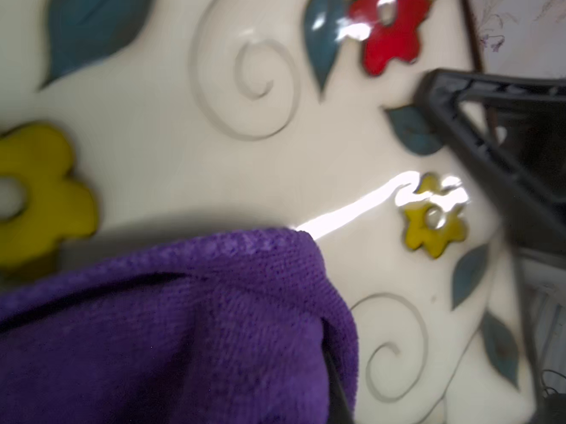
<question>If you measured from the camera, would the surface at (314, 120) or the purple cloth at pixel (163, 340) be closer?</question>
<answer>The nearer one is the purple cloth at pixel (163, 340).</answer>
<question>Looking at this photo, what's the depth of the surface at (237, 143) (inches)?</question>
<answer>That's 3.7 inches.</answer>
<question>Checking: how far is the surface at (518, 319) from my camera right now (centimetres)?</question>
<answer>13.7 centimetres or so.</answer>
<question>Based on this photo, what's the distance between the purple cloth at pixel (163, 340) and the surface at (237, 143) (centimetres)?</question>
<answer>That's roughly 5.6 centimetres.</answer>
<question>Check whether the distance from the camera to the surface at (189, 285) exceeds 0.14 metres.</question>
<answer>no</answer>
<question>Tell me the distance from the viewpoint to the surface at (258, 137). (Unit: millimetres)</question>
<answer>Estimated at 90 millimetres.</answer>
